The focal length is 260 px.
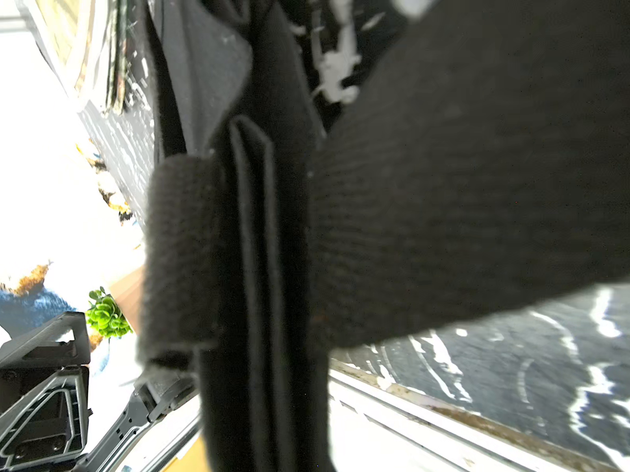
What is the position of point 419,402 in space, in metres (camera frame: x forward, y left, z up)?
(0.185, -0.068, -0.103)

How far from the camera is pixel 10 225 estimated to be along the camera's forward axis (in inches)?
19.57

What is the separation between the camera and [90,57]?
24.3 centimetres

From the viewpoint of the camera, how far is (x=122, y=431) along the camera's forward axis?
1.225ft

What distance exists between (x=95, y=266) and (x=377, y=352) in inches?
28.35

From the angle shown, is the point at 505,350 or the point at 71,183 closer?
the point at 505,350

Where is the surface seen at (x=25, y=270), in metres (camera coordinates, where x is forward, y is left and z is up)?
(0.510, 0.648, -0.072)

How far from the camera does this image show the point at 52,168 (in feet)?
1.809

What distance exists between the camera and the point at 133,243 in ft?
2.156

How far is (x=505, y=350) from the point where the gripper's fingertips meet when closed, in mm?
100

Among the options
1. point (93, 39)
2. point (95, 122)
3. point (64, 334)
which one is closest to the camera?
point (64, 334)

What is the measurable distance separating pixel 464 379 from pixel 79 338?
288 millimetres

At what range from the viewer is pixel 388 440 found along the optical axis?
0.777ft

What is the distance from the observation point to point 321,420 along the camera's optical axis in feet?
0.212

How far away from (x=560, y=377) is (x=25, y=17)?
94.2 centimetres

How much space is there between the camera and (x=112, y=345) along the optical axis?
61.5cm

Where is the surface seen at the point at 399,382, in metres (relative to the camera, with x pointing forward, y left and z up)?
(0.190, -0.056, -0.094)

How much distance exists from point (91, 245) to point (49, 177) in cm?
17.1

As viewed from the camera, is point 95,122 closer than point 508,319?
No

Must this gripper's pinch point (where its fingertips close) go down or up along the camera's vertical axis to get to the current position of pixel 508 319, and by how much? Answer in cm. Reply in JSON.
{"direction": "up", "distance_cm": 2.0}

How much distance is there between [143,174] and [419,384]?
437 mm

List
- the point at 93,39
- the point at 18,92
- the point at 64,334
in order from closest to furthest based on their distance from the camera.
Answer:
1. the point at 64,334
2. the point at 93,39
3. the point at 18,92

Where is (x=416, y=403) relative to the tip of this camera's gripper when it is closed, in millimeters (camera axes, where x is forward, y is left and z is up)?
(94, -79, -54)

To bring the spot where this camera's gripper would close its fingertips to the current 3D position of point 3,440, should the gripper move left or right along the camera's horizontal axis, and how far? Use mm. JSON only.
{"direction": "left", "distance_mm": 192}

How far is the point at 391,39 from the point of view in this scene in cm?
10.0

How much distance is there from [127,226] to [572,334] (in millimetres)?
809

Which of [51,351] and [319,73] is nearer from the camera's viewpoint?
[319,73]
